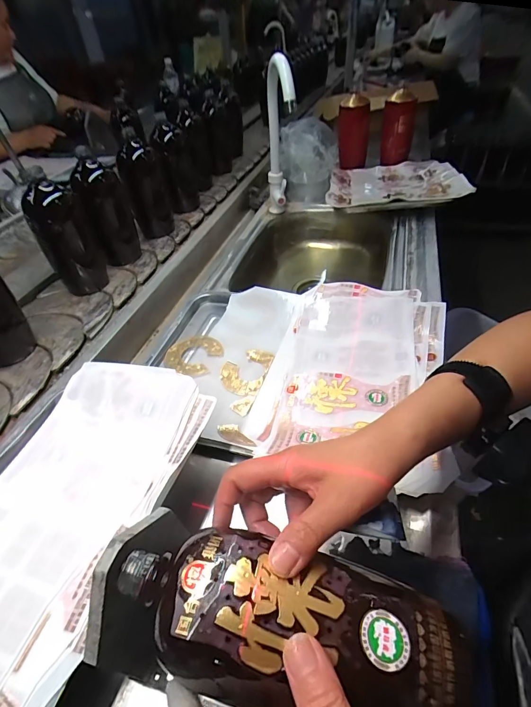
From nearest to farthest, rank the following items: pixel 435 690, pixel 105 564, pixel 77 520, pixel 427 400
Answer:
pixel 435 690
pixel 105 564
pixel 427 400
pixel 77 520

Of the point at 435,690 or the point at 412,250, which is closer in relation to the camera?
the point at 435,690

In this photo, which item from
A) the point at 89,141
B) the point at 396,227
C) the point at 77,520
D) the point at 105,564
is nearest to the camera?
the point at 105,564

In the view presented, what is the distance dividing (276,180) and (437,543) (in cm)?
81.7

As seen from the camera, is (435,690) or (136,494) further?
(136,494)

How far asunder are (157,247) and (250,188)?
14.54 inches

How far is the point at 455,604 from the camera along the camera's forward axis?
0.243 metres

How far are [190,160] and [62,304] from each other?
1.634 ft

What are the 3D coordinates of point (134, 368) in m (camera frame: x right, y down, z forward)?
(-0.153, 0.017, 0.421)

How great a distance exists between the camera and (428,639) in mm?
193

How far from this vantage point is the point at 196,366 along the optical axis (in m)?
0.525

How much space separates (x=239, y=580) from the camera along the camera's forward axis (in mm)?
199

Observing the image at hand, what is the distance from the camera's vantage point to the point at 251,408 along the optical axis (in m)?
0.461

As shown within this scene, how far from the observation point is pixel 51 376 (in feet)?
1.685

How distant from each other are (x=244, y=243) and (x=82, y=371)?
0.495 meters

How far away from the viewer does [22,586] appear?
0.291m

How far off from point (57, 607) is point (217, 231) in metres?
0.965

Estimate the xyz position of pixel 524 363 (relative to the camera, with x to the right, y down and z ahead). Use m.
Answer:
(0.222, 0.009, 0.309)

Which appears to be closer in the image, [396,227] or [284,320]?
[284,320]

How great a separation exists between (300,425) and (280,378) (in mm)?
85

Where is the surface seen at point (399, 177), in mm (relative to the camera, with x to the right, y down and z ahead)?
(371, -488, 998)

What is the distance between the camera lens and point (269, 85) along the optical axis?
2.183 ft

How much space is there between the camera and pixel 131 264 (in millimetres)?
740
